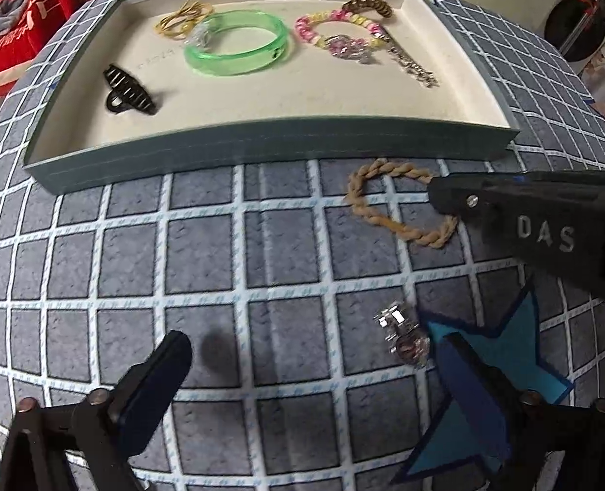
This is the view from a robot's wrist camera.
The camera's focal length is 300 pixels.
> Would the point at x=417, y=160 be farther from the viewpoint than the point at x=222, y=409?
Yes.
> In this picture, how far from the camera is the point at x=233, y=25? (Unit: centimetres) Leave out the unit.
19.0
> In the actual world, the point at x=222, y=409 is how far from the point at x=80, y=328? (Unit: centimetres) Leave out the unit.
8.4
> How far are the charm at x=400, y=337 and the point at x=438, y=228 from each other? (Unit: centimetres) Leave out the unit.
6.2
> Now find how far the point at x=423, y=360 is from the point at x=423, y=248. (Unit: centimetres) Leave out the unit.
5.6
